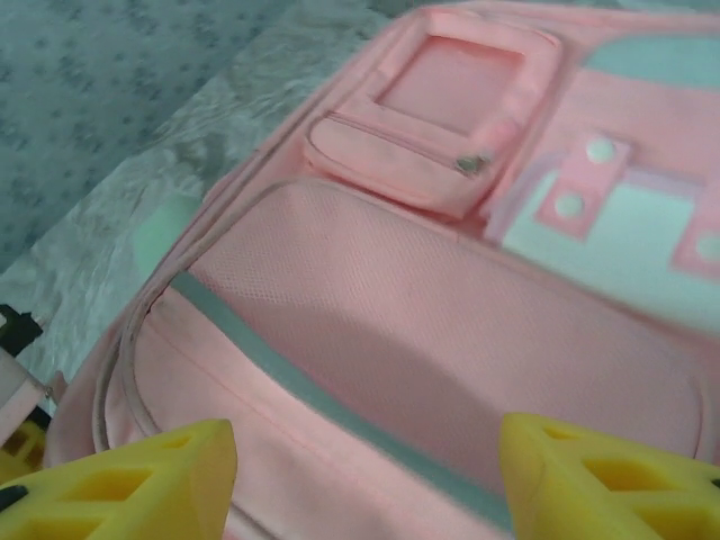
Measured from the camera, the surface at (469, 520) is 138 millimeters away.
Measured from the camera, the surface at (114, 316) is 443 millimeters away.
Measured from the camera, the surface at (603, 194) is 202 millimeters away.
Measured from the camera, the surface at (210, 59) is 652 millimeters away.
Measured from the camera, the surface at (497, 169) is 233 millimeters away.
Measured from the camera, the surface at (698, 470) is 65 millimeters away.
A string stretched from the surface at (497, 169) to the surface at (698, 470) would measure 189 millimeters.
A straight line from the surface at (603, 194) to the surface at (114, 316) would be 444 millimeters long.
